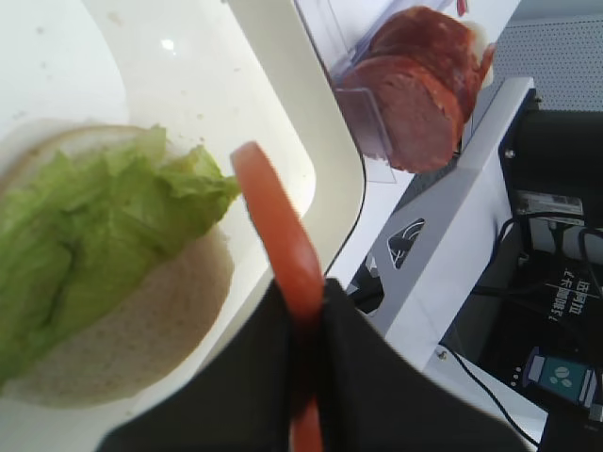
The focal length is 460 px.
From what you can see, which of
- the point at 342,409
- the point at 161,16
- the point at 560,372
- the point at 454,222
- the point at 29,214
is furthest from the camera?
the point at 560,372

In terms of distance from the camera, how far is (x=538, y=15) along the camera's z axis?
839 millimetres

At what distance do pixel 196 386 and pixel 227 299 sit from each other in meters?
0.136

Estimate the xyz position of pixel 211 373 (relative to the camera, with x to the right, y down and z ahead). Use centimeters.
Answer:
(-1.4, 2.7, 7.4)

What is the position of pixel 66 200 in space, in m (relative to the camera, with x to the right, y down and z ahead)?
(-0.060, -0.001, 0.119)

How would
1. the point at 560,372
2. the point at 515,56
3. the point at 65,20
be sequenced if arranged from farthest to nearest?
the point at 560,372 > the point at 515,56 > the point at 65,20

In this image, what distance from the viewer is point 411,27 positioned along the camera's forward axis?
0.216 meters

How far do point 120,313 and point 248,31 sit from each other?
115 mm

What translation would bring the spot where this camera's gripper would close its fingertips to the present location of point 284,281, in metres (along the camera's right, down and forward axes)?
(-0.005, -0.012, -0.023)

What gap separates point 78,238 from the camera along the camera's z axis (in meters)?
0.121

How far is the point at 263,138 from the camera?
20.3 cm

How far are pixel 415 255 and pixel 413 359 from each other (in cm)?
16.8

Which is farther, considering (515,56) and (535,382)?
(535,382)

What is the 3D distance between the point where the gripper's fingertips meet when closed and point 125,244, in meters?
0.057

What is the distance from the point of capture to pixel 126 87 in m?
0.151

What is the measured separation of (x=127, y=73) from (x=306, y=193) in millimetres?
107

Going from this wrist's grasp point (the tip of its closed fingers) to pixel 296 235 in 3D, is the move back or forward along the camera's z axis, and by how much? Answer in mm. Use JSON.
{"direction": "back", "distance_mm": 24}

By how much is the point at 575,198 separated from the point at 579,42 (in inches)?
23.04

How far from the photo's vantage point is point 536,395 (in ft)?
8.242

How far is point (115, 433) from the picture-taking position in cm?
5.5

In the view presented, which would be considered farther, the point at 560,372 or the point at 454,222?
the point at 560,372

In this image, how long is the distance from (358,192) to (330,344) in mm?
148

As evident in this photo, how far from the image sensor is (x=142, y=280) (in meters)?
0.142

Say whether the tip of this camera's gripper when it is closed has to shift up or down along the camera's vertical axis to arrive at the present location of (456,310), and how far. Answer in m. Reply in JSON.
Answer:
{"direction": "down", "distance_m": 0.084}

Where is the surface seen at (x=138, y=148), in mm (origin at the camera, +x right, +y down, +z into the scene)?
(-47, -16, 133)

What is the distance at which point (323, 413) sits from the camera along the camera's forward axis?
0.095m

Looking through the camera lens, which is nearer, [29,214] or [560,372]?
[29,214]
